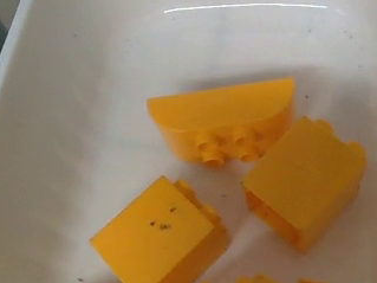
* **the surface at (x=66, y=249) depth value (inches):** 8.5
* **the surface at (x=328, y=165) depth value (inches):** 6.8
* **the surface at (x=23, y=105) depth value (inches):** 8.1
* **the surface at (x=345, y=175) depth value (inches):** 6.7
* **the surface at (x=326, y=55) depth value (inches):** 9.0
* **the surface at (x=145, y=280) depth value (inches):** 6.6
